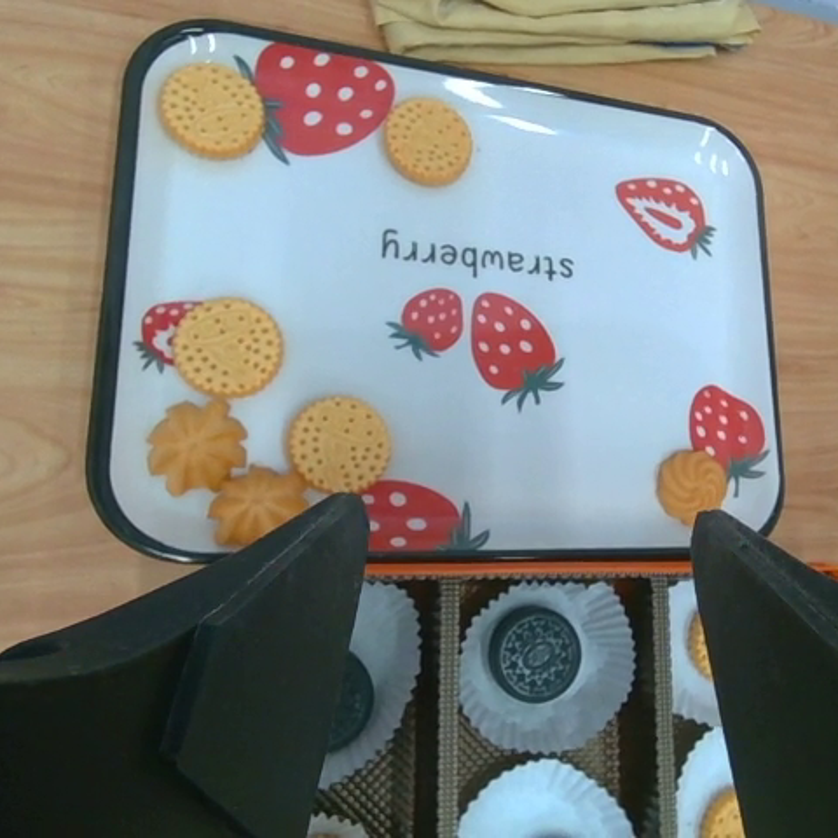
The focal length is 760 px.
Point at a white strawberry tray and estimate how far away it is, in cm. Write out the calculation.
Position in the image: (531, 304)
Edge pixels: (105, 290), (767, 290)
Size in pixels = 767 − 105 = 662 px
Physical size ≈ 35.7 cm
Distance from the camera = focal length × physical size ÷ size in pixels = 760 × 35.7 ÷ 662 = 41.0 cm
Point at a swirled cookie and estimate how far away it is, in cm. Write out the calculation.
Position in the image: (690, 472)
Edge pixels: (661, 503), (720, 463)
Size in pixels = √((720 − 661)² + (503 − 463)²) = 71 px
Physical size ≈ 4.1 cm
Distance from the camera = focal length × physical size ÷ size in pixels = 760 × 4.1 ÷ 71 = 43.9 cm
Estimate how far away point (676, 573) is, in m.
0.365
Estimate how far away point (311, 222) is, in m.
0.383
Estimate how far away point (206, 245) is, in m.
0.363
